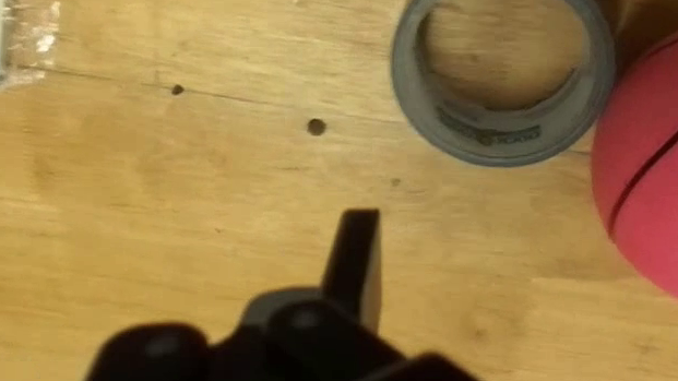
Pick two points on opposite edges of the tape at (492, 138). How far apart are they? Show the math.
Physical span ~ 9.1 cm
Edge pixels: (404, 12), (609, 95)
Apparent span = sqrt((609 - 404)**2 + (95 - 12)**2) = 221 px
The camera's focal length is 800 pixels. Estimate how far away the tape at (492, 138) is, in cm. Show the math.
Distance = focal length * physical span / apparent span = 800 * 9.1 / 221 = 32.9 cm
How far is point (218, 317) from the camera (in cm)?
45.2
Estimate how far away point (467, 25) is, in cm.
37.0
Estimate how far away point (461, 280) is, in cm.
43.1
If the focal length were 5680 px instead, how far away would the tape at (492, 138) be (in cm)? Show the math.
Distance = focal length * physical span / apparent span = 5680 * 9.1 / 221 = 233.9 cm
